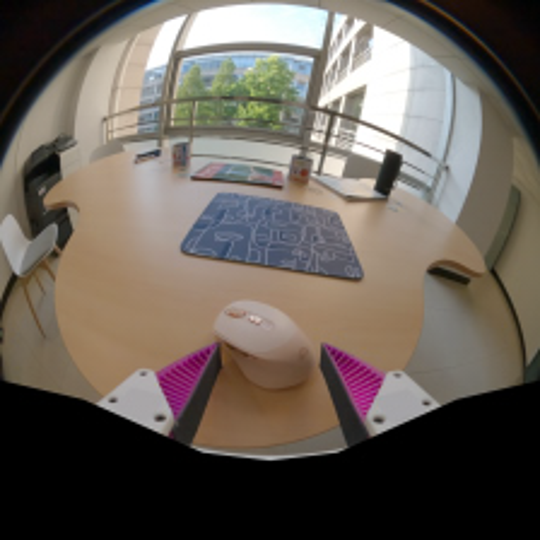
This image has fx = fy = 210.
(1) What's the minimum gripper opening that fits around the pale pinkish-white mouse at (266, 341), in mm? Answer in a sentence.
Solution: It's about 71 millimeters across.
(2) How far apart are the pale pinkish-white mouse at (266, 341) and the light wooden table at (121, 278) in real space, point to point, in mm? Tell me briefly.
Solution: Roughly 225 millimeters in a straight line.
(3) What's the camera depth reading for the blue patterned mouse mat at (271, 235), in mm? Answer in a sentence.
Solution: It's about 373 millimeters away.
